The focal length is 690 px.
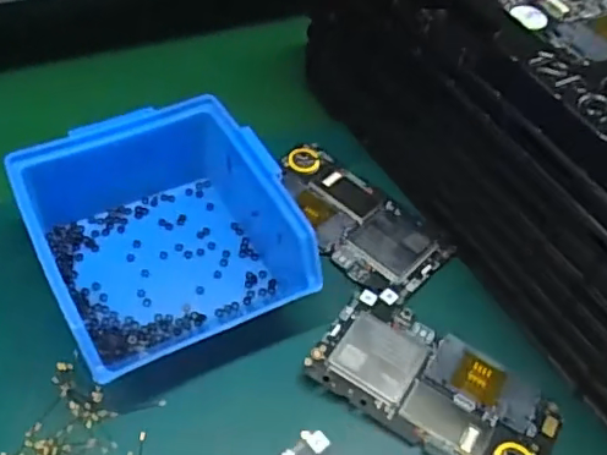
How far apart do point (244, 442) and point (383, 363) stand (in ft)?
0.270

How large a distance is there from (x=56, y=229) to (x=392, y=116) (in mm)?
216

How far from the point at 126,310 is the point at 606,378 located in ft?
0.826

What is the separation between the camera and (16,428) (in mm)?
327

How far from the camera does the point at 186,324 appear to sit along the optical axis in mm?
371

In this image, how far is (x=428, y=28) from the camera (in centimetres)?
38.1

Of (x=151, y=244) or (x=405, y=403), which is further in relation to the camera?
(x=151, y=244)

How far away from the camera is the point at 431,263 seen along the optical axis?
0.410 m

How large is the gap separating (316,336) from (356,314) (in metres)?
0.027

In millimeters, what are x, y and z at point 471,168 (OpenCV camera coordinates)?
(94, -33, 387)

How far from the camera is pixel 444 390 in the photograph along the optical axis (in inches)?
14.05

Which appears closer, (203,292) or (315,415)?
(315,415)

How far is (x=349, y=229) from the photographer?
41.9 cm

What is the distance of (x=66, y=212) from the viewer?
401 mm

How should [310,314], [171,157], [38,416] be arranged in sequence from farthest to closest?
[171,157] > [310,314] > [38,416]

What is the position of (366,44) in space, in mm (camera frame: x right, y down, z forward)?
(40, -115, 434)

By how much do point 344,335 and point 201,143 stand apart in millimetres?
146

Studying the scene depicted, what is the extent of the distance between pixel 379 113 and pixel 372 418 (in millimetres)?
199

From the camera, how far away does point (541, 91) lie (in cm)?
32.7

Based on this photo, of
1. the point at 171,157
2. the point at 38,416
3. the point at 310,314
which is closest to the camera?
the point at 38,416

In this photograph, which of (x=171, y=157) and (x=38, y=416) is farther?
(x=171, y=157)

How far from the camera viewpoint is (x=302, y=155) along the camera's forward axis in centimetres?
45.4

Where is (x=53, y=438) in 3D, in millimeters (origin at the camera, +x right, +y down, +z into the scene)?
(-119, 101, 325)
